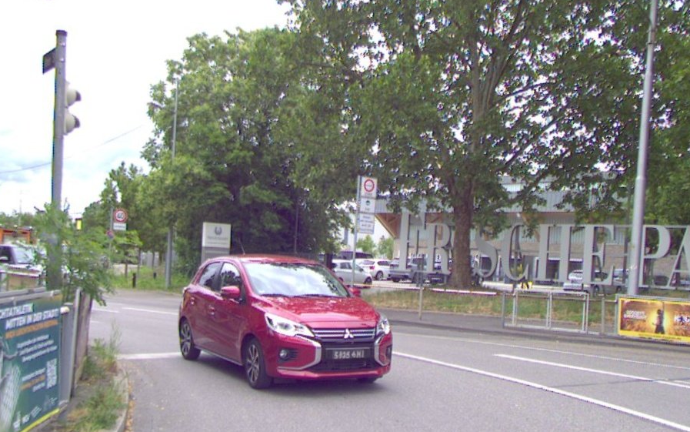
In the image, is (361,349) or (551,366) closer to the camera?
(361,349)

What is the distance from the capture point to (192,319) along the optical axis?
1038 centimetres

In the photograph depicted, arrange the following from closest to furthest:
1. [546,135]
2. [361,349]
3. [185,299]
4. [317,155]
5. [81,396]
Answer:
1. [81,396]
2. [361,349]
3. [185,299]
4. [317,155]
5. [546,135]

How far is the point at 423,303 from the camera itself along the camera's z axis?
25.4 m

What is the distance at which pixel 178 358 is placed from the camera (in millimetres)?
10353

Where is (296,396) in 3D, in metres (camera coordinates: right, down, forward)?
(-0.52, 1.83, 7.93)

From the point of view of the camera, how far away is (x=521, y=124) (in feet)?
91.5

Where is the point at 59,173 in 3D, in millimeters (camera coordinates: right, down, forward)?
(-2941, -425, 7688)

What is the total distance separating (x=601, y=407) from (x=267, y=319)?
359cm

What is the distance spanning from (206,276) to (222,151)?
26716 mm

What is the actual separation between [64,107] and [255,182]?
28229 millimetres

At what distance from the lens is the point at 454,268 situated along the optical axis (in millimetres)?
29760

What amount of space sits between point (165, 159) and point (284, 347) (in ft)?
101

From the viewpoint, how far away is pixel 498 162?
31.3 m

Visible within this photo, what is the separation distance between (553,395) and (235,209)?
30.2 m

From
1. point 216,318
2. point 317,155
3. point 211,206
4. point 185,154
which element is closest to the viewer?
point 216,318

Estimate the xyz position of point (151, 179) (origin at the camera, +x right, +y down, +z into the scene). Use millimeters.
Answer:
(-9252, -1657, 35949)

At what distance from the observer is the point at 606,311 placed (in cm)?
2208

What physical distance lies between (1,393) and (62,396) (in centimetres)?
143

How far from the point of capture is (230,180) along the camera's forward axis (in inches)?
1519

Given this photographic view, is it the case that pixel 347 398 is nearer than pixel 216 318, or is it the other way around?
pixel 347 398

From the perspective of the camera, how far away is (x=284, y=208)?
45.3m

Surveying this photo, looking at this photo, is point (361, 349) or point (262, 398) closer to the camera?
point (262, 398)
